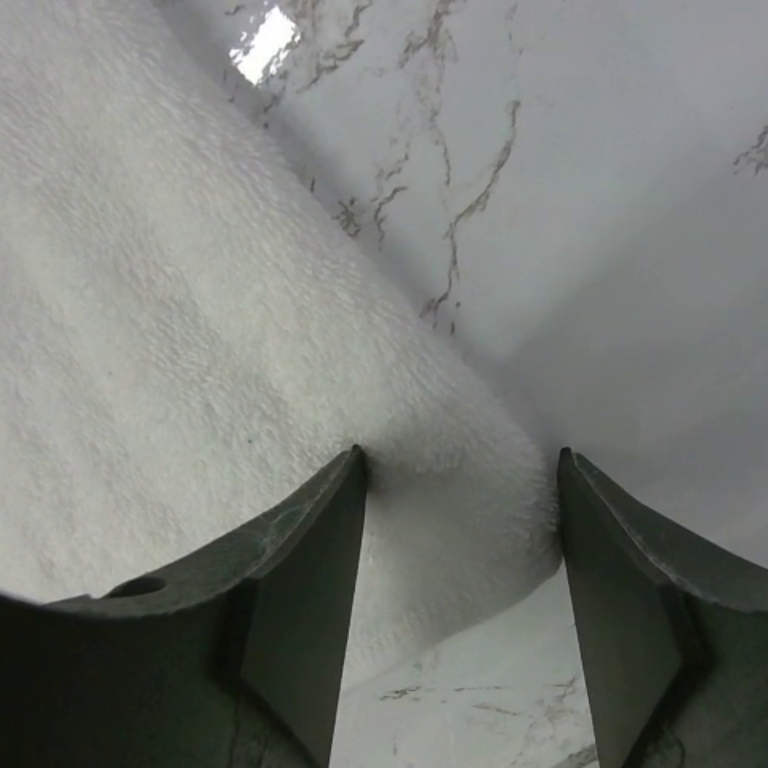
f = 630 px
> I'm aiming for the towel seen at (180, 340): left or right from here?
left
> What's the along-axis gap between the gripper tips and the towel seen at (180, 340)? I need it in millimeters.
24 mm
